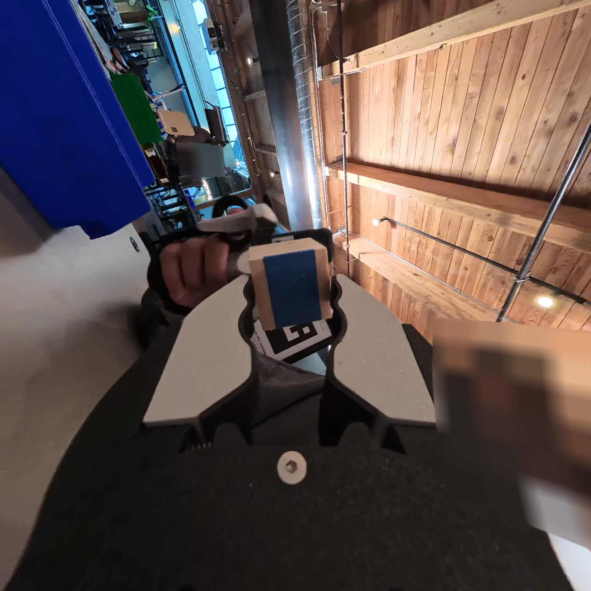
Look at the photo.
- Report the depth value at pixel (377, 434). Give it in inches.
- 2.5in.
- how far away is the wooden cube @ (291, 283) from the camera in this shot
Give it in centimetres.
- 12.4cm.
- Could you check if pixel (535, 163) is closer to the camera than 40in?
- Nope.
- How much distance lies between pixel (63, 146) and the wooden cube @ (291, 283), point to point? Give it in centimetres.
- 27.6cm.
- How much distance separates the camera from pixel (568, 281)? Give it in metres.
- 2.118m.
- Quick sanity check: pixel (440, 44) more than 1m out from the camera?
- Yep.
